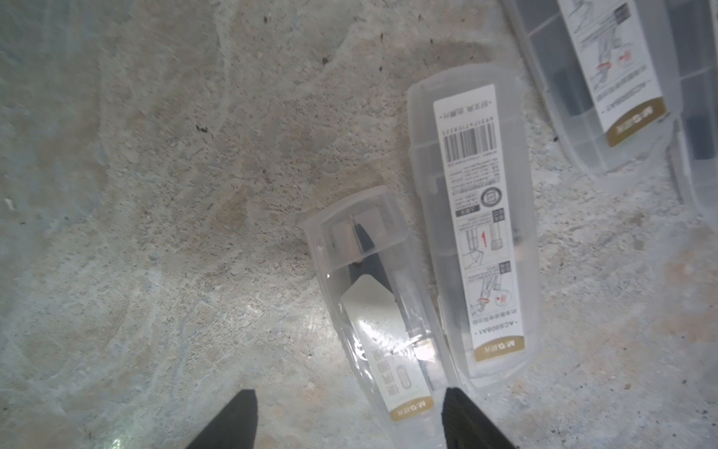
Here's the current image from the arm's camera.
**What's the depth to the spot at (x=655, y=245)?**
around 146 millimeters

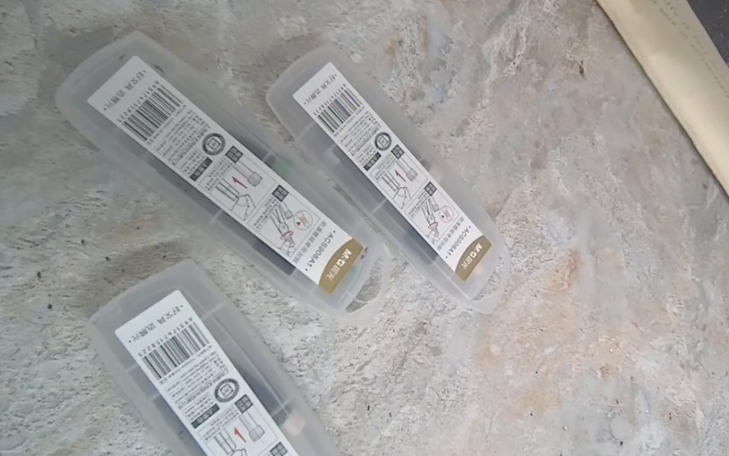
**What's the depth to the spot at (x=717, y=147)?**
around 326 millimeters

